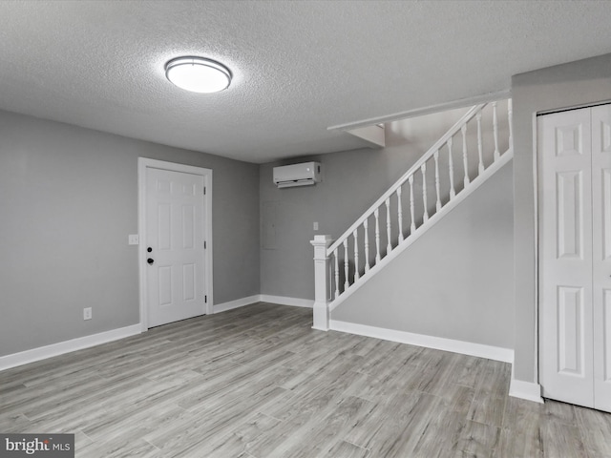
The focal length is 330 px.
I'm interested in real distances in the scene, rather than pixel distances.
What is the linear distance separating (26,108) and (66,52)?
53.3 inches

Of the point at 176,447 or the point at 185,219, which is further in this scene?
the point at 185,219

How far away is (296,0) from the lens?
1.63 metres

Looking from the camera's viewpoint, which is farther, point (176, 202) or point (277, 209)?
point (277, 209)

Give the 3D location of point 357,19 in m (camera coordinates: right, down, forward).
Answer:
(0.28, -1.14, 1.79)

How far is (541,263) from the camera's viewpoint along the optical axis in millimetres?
2369

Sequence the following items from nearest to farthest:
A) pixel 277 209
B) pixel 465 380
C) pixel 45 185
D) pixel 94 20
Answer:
1. pixel 94 20
2. pixel 465 380
3. pixel 45 185
4. pixel 277 209

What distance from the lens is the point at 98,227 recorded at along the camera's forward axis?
144 inches

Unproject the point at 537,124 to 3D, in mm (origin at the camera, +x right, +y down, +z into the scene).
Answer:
(1659, -749, 2367)

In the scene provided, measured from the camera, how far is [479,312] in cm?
316

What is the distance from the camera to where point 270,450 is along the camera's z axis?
1.82 m

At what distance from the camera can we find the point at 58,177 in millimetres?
3340

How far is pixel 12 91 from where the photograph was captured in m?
2.59

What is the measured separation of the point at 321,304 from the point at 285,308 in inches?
48.7

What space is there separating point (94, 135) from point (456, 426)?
4248 millimetres

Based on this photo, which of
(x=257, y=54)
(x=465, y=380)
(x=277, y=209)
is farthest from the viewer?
(x=277, y=209)

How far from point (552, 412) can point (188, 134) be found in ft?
13.5

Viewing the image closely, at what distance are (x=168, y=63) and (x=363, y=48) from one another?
128 cm

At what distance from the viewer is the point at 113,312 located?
376 cm

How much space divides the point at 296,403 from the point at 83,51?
2.69m

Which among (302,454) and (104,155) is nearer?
(302,454)

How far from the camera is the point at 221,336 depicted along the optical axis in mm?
3814

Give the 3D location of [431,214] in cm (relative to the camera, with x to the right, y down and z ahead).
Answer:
(157, -18, 412)
